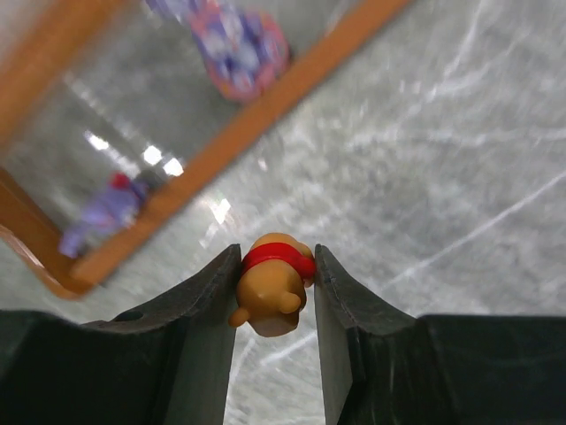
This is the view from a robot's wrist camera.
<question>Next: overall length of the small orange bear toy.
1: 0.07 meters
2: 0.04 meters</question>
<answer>2</answer>
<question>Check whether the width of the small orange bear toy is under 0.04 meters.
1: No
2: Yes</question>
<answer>2</answer>
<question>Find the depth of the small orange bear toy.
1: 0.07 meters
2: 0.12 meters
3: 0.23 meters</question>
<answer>2</answer>
